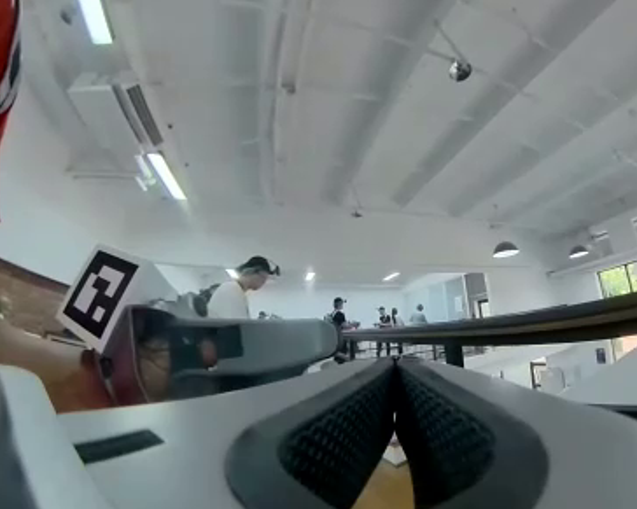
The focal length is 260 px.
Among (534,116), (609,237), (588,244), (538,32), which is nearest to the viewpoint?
(538,32)

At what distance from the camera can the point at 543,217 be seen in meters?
4.866

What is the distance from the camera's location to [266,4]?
170.3 cm

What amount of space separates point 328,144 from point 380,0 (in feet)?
7.166

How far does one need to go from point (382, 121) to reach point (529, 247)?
5590mm

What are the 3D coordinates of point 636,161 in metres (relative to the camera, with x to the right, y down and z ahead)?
(5.925, -1.648, 2.471)

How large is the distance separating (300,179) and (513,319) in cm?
448.6

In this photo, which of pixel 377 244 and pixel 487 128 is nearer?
pixel 487 128

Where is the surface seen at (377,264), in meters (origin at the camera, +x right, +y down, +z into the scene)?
(1.171, 0.228, 5.303)

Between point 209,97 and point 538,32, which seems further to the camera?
point 209,97

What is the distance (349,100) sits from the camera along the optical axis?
2981 mm

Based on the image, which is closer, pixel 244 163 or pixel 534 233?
pixel 244 163

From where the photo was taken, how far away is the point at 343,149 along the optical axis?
3904mm

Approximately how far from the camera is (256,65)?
8.198ft

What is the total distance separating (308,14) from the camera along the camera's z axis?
1.810m

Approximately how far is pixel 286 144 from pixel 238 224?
84.26 inches

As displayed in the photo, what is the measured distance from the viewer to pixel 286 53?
2.159m

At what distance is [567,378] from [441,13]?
926.3cm

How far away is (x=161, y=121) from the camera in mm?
3176

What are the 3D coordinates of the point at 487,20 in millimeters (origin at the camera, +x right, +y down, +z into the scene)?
(1564, -2420, 1684)

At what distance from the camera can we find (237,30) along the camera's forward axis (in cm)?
210.4

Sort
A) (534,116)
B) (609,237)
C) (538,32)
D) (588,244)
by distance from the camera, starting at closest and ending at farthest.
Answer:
(538,32)
(534,116)
(609,237)
(588,244)

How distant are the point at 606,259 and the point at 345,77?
728.5 centimetres
